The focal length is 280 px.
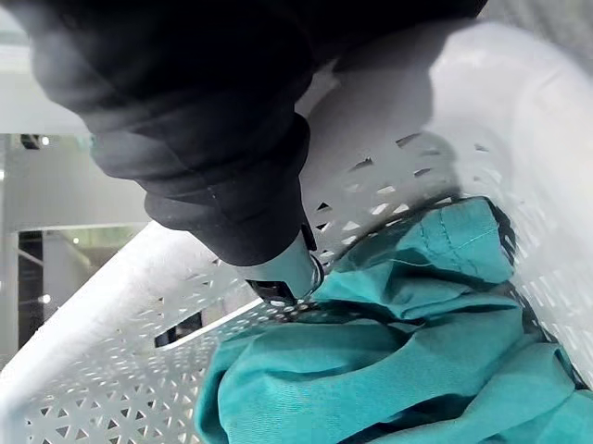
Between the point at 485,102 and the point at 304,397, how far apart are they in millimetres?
123

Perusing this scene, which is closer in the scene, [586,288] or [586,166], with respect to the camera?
[586,166]

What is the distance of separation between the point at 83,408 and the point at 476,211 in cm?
24.5

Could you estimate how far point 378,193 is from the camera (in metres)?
0.096

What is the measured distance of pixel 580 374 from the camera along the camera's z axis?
0.108m

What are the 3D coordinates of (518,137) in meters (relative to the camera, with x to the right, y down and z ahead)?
(0.051, -0.021, 0.062)

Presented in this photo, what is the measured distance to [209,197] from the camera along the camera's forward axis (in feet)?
0.178

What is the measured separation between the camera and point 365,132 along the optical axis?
0.071 m

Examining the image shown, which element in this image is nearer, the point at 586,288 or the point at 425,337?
the point at 586,288

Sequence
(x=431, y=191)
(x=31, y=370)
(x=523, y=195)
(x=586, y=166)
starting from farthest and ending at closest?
1. (x=31, y=370)
2. (x=431, y=191)
3. (x=523, y=195)
4. (x=586, y=166)

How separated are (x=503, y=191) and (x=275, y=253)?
0.236 feet

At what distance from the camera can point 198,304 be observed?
0.400 ft

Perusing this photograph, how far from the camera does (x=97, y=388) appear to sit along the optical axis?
17.8 centimetres

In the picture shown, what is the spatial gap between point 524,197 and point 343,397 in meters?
0.099

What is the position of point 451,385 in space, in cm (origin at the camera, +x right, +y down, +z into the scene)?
(6.6, 6.2, 11.3)

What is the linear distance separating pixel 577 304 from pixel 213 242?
0.112 m

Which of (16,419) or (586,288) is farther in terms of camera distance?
(16,419)

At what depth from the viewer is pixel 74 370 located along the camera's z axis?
141mm

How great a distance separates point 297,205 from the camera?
0.069 meters

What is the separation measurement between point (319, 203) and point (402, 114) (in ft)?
0.114

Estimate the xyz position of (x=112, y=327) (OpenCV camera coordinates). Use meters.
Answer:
(-0.074, 0.040, 0.116)

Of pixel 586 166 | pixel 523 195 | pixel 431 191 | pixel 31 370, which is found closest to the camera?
pixel 586 166

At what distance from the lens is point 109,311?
0.107 meters
